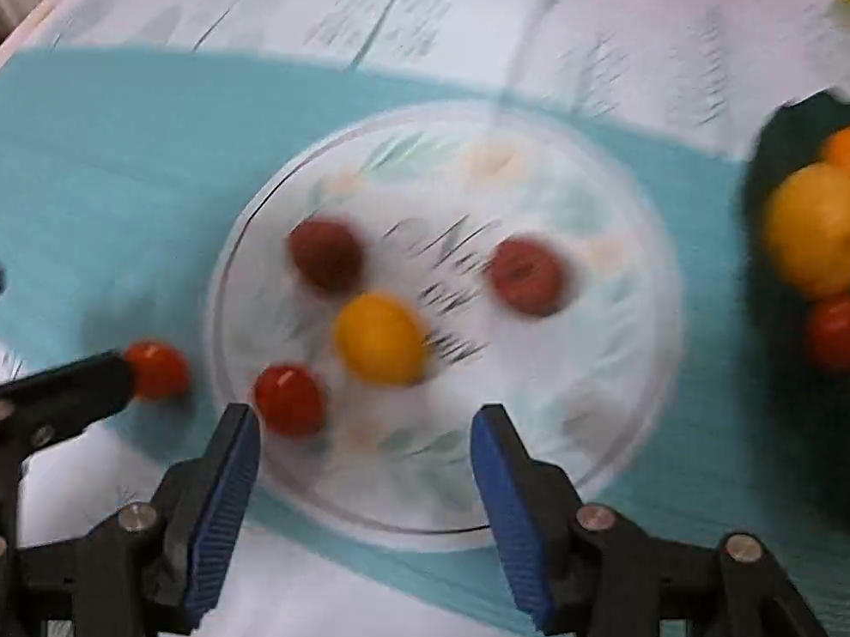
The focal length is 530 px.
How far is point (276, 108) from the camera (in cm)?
27.9
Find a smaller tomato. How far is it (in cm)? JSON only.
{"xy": [288, 399], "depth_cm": 18.2}
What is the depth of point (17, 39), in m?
0.437
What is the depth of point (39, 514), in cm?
19.8
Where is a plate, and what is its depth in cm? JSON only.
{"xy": [436, 182], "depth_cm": 23.5}
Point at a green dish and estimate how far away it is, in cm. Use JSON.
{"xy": [803, 391], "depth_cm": 14.3}
